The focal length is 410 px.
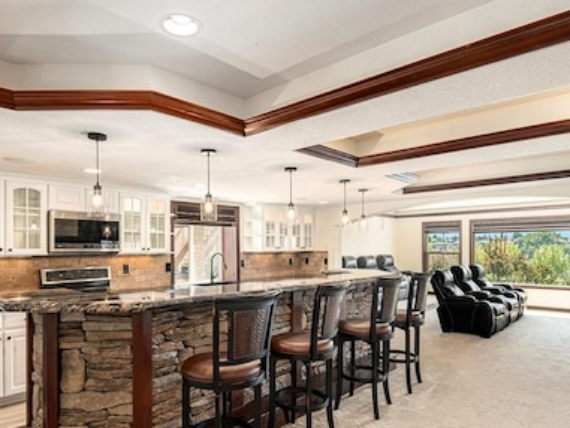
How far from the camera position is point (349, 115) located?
267 cm

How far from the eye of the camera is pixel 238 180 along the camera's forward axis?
16.0 feet

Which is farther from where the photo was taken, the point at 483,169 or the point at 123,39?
the point at 483,169

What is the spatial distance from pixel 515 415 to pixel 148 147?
379 centimetres

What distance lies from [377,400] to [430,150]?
2.35 metres

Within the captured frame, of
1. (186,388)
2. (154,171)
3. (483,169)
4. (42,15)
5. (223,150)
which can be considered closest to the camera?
(42,15)

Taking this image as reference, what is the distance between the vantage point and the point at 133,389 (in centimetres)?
249

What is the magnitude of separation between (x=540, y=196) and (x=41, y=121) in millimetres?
6883

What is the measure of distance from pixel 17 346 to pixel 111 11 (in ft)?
11.2

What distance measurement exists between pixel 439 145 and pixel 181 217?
3.62m

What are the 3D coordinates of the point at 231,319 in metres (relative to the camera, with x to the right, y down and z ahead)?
(-0.31, 0.60, 2.26)

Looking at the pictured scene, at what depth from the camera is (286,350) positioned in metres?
2.94

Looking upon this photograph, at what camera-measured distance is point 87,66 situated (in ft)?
7.80

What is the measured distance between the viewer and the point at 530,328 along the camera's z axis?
23.7 ft

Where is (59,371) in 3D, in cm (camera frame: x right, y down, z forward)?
(-143, 100, 248)

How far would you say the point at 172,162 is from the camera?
12.5 feet

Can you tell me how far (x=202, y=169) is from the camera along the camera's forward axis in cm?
420

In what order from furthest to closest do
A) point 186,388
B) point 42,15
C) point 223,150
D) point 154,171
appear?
point 154,171 > point 223,150 > point 186,388 > point 42,15

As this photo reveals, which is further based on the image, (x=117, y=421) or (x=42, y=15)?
(x=117, y=421)

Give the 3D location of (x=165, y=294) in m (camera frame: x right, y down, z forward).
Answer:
(-0.85, 0.57, 2.84)

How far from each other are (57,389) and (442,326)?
6216mm

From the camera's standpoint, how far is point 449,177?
20.0ft

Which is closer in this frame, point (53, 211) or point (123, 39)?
point (123, 39)
